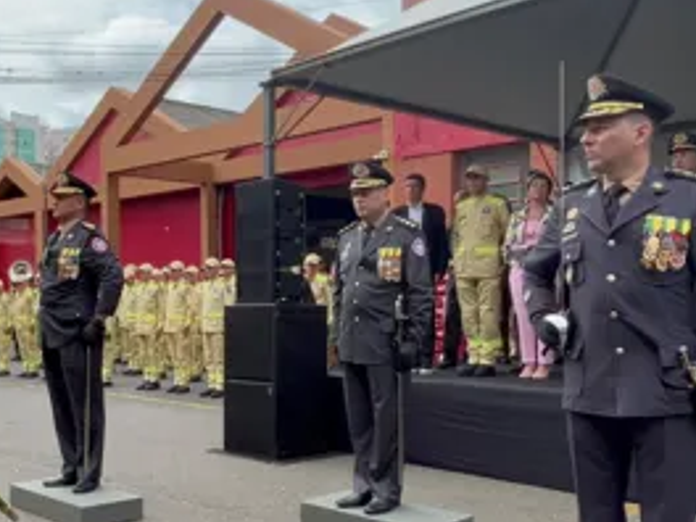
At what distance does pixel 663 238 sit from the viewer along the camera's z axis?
3.21m

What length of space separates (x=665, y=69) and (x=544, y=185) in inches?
86.8

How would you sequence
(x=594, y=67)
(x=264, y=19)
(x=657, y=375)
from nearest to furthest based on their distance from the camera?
(x=657, y=375) < (x=594, y=67) < (x=264, y=19)

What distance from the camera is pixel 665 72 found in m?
9.96

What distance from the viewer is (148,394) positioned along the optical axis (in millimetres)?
12555

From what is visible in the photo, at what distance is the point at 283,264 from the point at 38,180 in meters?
18.7

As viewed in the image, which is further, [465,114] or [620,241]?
[465,114]

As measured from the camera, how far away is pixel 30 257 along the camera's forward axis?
2513cm

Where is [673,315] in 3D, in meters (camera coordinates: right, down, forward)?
(1.06, 0.19, 3.22)

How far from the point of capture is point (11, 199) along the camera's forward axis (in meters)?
25.0

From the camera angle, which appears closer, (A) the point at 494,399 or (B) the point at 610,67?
(A) the point at 494,399

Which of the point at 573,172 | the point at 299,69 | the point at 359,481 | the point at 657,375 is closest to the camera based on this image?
the point at 657,375

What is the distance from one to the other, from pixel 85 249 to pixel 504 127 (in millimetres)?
6526

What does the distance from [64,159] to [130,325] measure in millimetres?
10567

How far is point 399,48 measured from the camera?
807cm

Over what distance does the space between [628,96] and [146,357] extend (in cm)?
1145

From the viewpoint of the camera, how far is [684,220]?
3.24m

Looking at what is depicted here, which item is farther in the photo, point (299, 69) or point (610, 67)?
point (610, 67)

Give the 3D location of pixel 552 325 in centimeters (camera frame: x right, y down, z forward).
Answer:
(71, 24, 339)

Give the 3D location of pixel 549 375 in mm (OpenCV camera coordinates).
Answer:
(1661, 994, 8001)

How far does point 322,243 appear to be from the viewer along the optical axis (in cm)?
1170

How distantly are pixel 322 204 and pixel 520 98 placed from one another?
2755 millimetres

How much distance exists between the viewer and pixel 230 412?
739 centimetres
